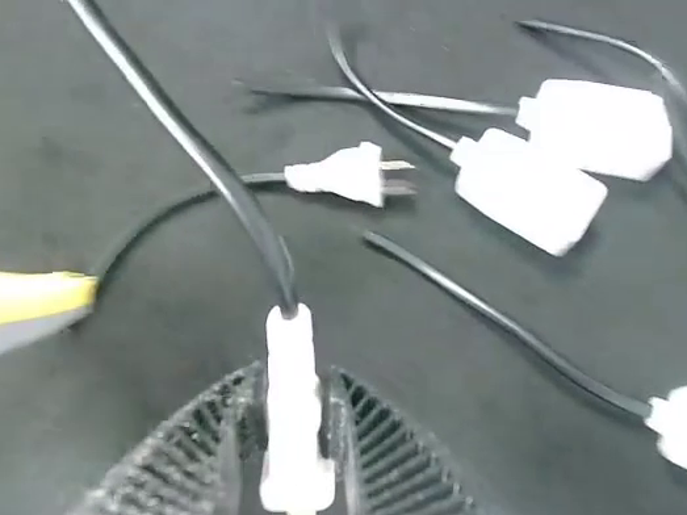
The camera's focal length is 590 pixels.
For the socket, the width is 3.4 centimeters.
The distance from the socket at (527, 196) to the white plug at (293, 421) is 16.2 centimeters.
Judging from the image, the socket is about 6.5 centimeters long.
